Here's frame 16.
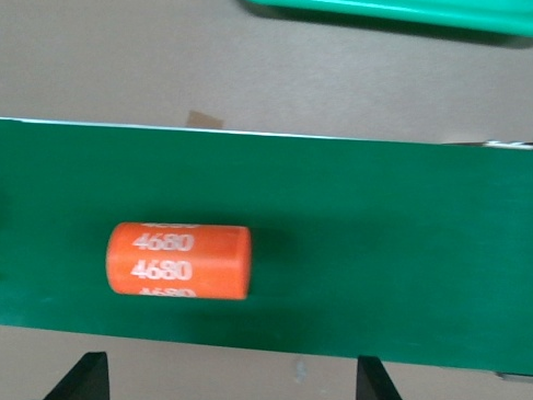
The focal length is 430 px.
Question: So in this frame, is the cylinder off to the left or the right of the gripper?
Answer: left

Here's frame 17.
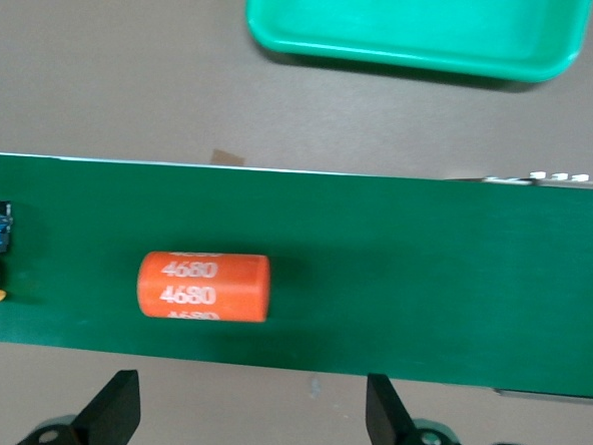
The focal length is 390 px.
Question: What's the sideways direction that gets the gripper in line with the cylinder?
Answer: left

